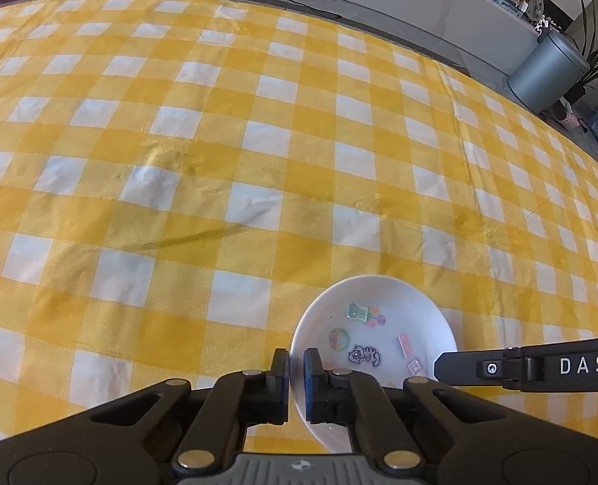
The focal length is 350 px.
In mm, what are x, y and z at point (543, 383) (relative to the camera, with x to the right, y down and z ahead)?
(95, 52, 103)

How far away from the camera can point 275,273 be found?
0.188 meters

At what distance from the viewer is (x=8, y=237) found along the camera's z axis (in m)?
0.152

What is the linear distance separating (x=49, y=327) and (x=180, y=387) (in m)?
0.109

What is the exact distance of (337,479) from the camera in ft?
0.167

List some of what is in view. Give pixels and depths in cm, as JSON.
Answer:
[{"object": "desk", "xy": [120, 158], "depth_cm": 19.3}, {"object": "small white plate", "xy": [393, 303], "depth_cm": 18.1}]

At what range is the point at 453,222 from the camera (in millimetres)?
241

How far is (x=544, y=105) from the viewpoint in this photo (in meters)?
1.274

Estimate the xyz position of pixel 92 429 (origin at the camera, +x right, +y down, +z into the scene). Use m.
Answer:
(-0.045, 0.040, 0.058)

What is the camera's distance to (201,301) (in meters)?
0.170

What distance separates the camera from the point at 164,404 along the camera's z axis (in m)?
0.076

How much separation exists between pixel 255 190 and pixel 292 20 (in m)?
0.226

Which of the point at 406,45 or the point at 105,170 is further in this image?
the point at 406,45

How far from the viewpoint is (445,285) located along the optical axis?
21.5 cm

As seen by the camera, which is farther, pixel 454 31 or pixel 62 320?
pixel 454 31

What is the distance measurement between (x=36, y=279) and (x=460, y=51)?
1746mm

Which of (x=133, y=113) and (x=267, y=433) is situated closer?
(x=267, y=433)

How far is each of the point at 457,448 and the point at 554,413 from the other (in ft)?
0.789
